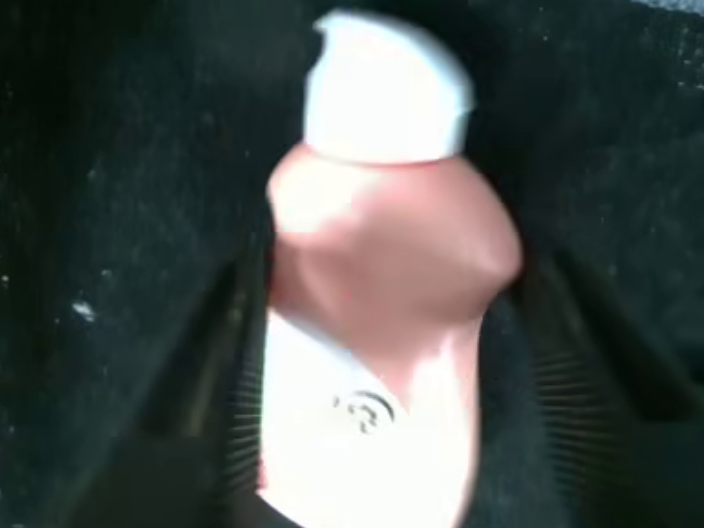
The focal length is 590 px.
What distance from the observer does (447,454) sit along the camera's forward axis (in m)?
0.116

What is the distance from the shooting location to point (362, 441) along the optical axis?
0.117m

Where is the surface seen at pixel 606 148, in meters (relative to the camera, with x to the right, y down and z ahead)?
(0.051, -0.023, 0.120)

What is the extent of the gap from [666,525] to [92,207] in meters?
0.130

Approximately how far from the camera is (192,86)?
0.406 ft

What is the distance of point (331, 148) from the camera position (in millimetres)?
105

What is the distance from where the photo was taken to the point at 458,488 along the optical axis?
0.392 feet

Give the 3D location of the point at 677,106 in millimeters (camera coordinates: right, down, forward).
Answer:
(63, -30, 114)

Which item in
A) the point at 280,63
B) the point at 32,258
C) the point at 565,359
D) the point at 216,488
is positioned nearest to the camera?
the point at 216,488

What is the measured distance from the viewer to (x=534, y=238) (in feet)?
0.432

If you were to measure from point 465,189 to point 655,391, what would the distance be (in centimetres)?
4.5

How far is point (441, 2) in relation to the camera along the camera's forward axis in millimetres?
112

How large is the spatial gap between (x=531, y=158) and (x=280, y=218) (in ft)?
0.177

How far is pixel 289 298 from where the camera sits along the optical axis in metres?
0.111

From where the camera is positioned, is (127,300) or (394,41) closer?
(394,41)

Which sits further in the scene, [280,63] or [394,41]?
[280,63]

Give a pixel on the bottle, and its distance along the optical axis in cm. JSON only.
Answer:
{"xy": [379, 360], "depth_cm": 11.1}

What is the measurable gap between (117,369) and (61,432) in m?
0.034
